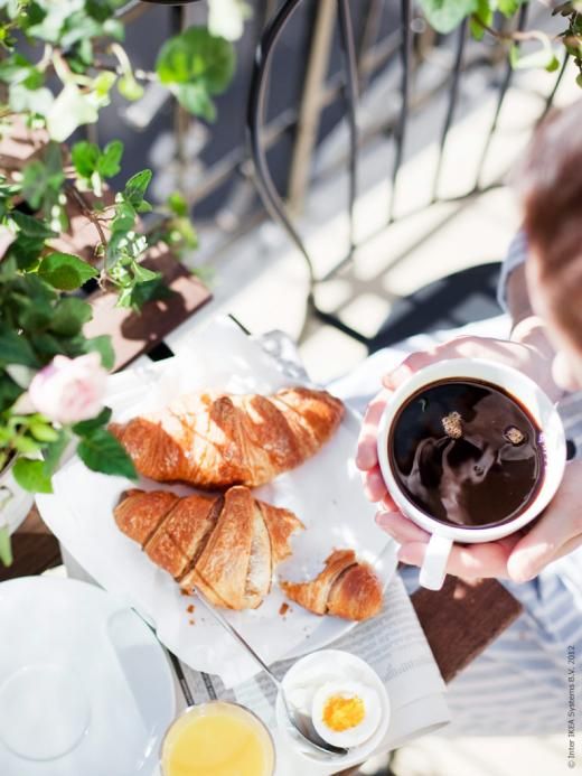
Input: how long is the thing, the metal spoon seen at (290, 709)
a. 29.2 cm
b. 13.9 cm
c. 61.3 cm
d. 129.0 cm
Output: b
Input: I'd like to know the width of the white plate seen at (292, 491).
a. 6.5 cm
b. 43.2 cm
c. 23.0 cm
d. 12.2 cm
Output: c
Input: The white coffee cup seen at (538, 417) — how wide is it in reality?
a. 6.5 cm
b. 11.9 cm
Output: b
